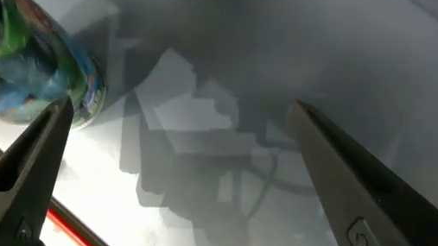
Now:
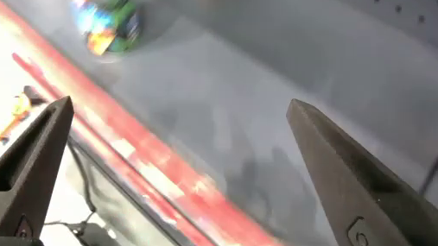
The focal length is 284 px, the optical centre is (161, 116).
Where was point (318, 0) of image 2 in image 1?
[366, 6]
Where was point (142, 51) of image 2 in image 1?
[99, 112]
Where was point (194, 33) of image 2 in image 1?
[179, 73]
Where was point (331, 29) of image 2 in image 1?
[382, 61]
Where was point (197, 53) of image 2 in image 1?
[184, 113]
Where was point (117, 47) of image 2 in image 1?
hidden
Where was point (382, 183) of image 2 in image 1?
on the gripper
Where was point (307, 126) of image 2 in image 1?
on the gripper
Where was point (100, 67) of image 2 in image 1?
hidden
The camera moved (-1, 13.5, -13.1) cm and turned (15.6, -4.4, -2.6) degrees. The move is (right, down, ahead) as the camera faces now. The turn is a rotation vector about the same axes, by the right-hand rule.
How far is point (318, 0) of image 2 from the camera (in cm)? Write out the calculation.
Match in image 1: (366, 6)
Lens distortion: small
With the camera's turn undone = (366, 6) rotated by (-15.6, 4.4, 2.6) degrees = (390, 94)
Shift in y = 94 - 0 = 94 px
Pixels from centre = 94 - 116 = -22 px
Depth = (focal length * move down - pixels from centre * move ahead) / shift = (284 * 13.5 - (-22) * (-13.1)) / 94 = (3834 - 288.2) / 94 = 3545.8 / 94 = 37.7 cm
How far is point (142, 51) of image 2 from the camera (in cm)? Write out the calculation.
Match in image 1: (99, 112)
Lens distortion: small
With the camera's turn undone = (99, 112) rotated by (-15.6, 4.4, 2.6) degrees = (118, 188)
Shift in y = 188 - 51 = 137 px
Pixels from centre = 188 - 116 = 72 px
Depth = (focal length * move down - pixels from centre * move ahead) / shift = (284 * 13.5 - 72 * (-13.1)) / 137 = (3834 - (-943.2)) / 137 = 4777.2 / 137 = 34.9 cm
